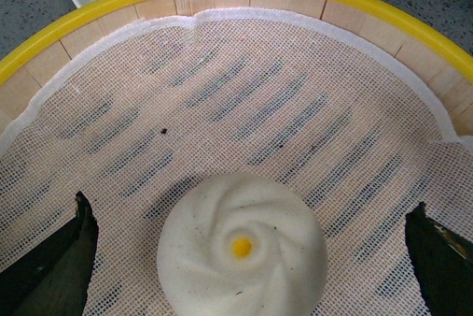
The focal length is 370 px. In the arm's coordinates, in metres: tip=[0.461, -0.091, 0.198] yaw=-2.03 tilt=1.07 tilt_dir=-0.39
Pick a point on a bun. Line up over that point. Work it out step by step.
Bun: pixel (242, 258)
Going straight down, the gripper lands at: (247, 237)
Gap right in the image ≈ -0.001 m
Gap up in the image ≈ -0.006 m
Image right, in the arm's axes = (cos(yaw), sin(yaw)) = (cos(-2.03), sin(-2.03)) = (-0.443, -0.896)
Image up, in the arm's axes = (-sin(yaw), cos(yaw)) = (0.896, -0.443)
Move = gap right · image right + gap up · image up = -0.001 · (-0.443, -0.896) + (-0.006) · (0.896, -0.443) = (-0.005, 0.004) m
Target = tip + move = (0.461, -0.091) + (-0.005, 0.004) = (0.456, -0.087) m
Distance to move = √((-0.005)² + 0.004²) = 0.006 m
Already lined up (within 0.02 m)? 0.006 < 0.02, so yes
